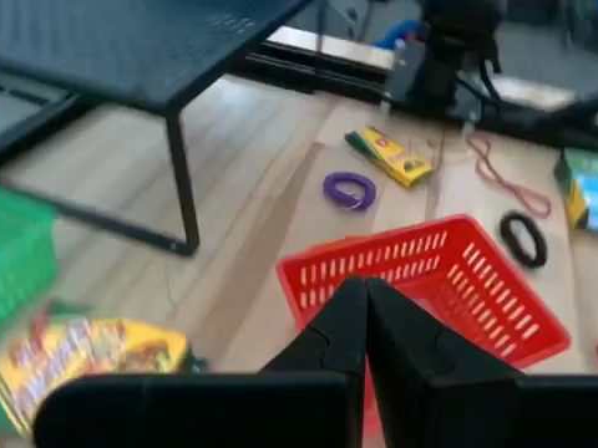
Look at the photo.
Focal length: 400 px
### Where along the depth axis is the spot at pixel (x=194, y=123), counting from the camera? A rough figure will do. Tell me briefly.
The spot at pixel (x=194, y=123) has a depth from the camera of 47 cm.

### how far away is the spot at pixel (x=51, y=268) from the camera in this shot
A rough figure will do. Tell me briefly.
The spot at pixel (x=51, y=268) is at a depth of 30 cm.

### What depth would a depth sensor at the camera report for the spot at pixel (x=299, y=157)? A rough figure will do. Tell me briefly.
From the viewpoint of this photo, the spot at pixel (x=299, y=157) is 43 cm away.

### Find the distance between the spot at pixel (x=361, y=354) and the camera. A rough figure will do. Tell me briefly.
Measured from the camera, the spot at pixel (x=361, y=354) is 7 cm away.

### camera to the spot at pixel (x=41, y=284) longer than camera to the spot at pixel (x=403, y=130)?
No

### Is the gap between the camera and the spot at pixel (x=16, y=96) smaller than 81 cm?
Yes

